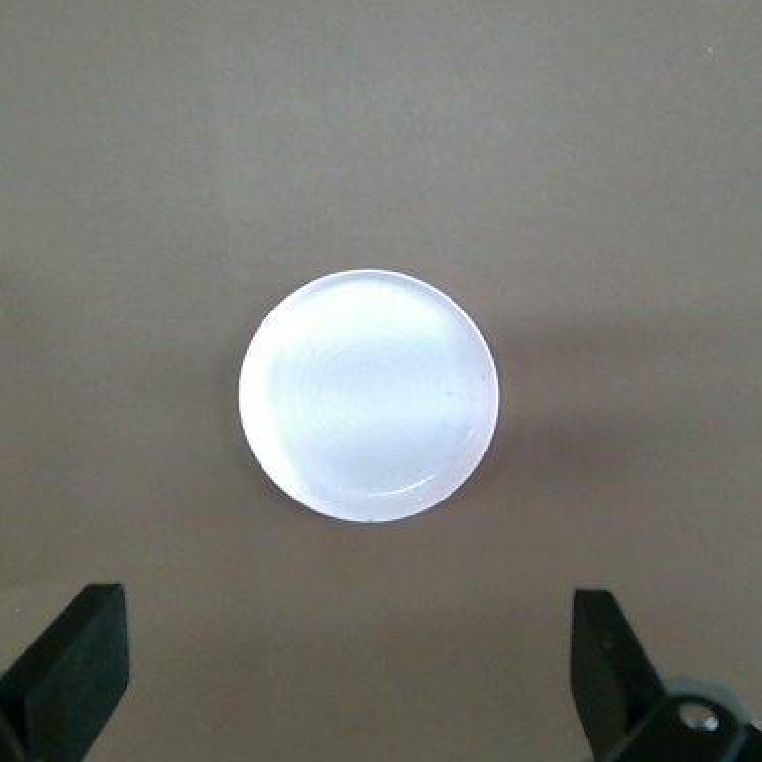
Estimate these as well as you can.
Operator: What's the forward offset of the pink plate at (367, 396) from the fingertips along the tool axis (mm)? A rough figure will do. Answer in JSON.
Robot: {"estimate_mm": 395}
